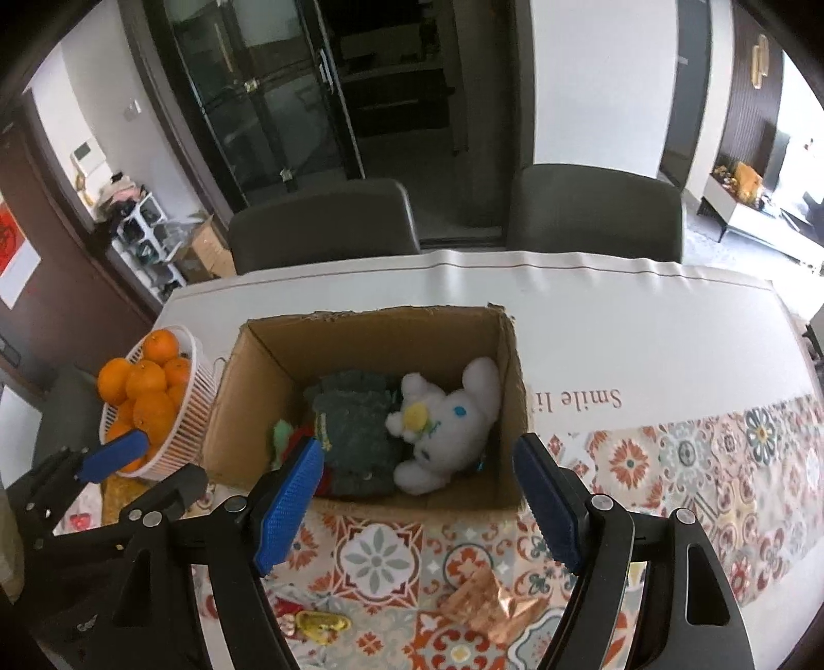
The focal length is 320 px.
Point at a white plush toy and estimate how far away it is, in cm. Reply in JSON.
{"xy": [447, 429], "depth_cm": 26.2}
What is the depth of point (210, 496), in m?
0.326
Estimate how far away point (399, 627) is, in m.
0.229
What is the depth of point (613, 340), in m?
0.365
